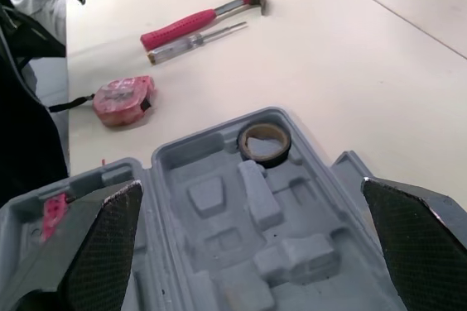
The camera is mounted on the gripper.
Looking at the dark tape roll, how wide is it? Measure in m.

about 0.044 m

